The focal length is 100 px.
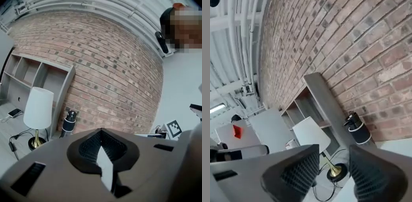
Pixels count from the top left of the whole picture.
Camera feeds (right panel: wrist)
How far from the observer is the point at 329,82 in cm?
59.9

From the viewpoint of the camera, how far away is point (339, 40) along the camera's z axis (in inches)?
16.98

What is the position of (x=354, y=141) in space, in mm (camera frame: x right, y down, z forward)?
(268, 268, 558)

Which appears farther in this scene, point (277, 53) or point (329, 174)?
point (277, 53)

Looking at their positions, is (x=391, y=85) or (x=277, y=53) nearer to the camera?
(x=391, y=85)

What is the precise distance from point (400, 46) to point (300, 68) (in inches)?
27.22

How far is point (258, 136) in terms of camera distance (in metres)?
1.421

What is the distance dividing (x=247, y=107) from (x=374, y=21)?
181.30 inches

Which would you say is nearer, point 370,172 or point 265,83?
point 370,172

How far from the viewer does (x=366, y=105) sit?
45.8 centimetres

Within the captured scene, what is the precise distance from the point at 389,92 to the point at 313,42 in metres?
0.529

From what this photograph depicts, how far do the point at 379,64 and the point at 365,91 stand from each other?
15.2 centimetres

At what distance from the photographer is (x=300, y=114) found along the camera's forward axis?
3.513 ft

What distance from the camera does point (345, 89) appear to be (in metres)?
0.528

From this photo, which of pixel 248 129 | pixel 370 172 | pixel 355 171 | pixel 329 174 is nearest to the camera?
pixel 370 172

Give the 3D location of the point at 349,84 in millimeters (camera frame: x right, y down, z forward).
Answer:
(204, -89, 492)

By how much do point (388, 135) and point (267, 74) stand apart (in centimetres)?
183.7

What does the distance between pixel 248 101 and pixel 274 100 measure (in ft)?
7.406

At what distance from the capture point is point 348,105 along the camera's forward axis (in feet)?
1.817

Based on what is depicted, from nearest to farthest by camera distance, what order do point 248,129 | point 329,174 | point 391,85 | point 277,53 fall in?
1. point 391,85
2. point 329,174
3. point 277,53
4. point 248,129

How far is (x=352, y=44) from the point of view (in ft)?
1.259

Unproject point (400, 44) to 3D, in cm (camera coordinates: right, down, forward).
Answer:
(31.8, -21.1, 22.8)

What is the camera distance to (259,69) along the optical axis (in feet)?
6.717
